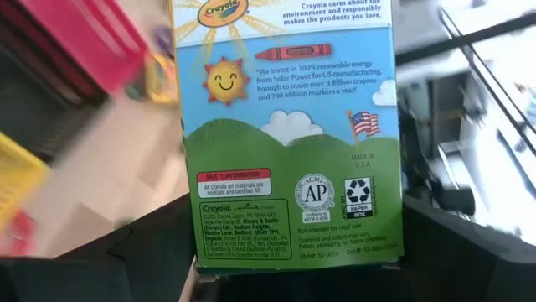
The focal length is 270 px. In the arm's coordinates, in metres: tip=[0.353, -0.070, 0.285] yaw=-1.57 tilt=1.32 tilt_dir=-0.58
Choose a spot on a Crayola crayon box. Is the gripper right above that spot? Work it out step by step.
Crayola crayon box: at (288, 126)
Going straight down, the gripper lands: left of the image
Offset right in the image: about -0.033 m, ignoring height (the point only appears right of the landing spot because of the viewpoint)
Offset up in the image: about 0.011 m
Image right, in the arm's axes = (cos(yaw), sin(yaw)) = (cos(-1.57), sin(-1.57)) = (0.001, -1.000)
Image up, in the arm's axes = (-sin(yaw), cos(yaw)) = (1.000, 0.001)
Move = offset right * image right + offset up * image up = -0.033 * (0.001, -1.000) + 0.011 * (1.000, 0.001) = (0.011, 0.033) m
Target = tip + move = (0.353, -0.070) + (0.011, 0.033) = (0.364, -0.037) m
Distance to move = sqrt(0.011^2 + 0.033^2) = 0.035 m
Lined up (within 0.02 m)? 0.035 >= 0.02, so no
